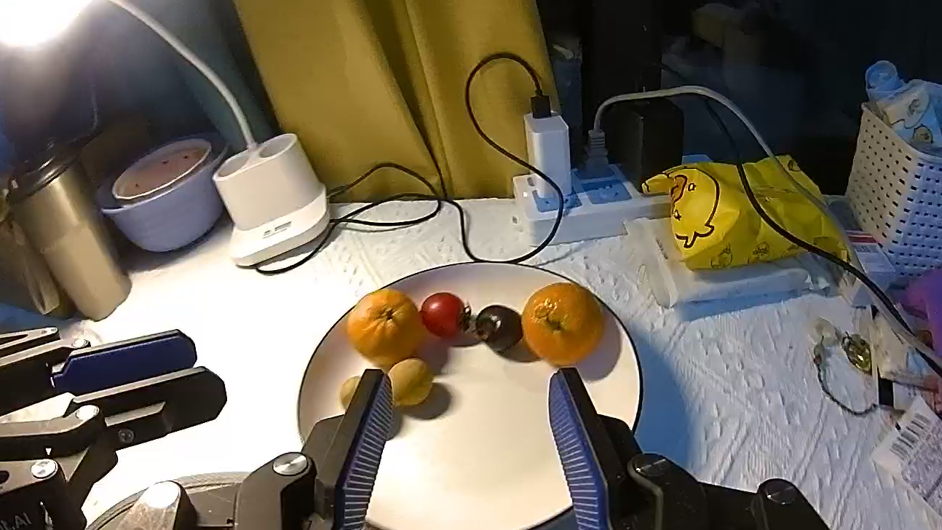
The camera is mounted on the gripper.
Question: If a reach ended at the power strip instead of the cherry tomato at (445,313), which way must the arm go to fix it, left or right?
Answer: left

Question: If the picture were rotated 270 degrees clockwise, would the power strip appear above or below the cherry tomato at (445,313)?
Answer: above

